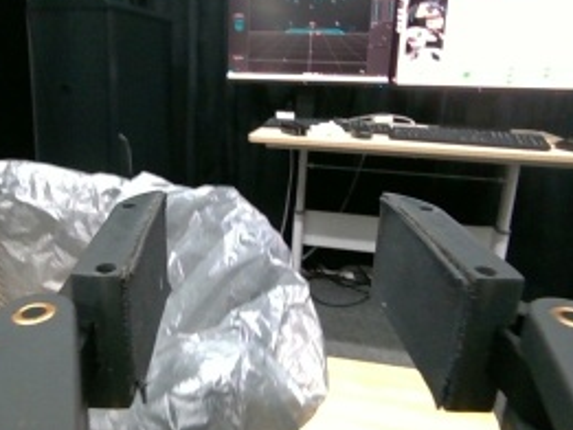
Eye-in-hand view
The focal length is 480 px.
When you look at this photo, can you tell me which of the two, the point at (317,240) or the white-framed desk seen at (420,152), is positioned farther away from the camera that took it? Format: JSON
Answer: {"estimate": "point at (317,240)"}
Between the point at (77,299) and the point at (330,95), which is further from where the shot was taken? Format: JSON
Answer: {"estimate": "point at (330,95)"}
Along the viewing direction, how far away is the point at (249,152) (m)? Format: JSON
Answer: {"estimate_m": 2.10}
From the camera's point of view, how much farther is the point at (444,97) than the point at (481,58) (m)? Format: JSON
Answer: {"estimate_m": 0.29}
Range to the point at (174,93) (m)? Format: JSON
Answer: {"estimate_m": 2.08}
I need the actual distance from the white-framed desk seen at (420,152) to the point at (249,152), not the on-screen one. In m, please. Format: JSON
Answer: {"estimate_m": 0.88}
